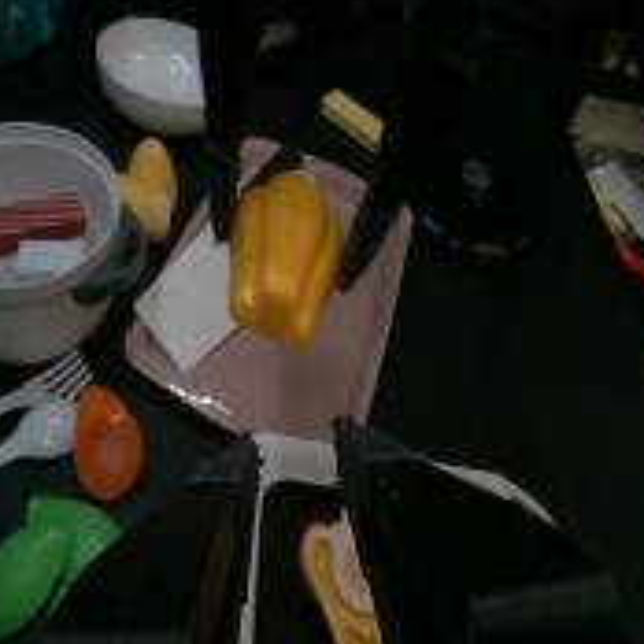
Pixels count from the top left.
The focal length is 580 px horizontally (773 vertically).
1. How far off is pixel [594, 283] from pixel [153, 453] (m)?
0.362
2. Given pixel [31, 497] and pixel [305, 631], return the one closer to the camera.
pixel [305, 631]
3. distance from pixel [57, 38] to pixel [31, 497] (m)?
0.361
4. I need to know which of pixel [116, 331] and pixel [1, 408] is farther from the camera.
pixel [116, 331]
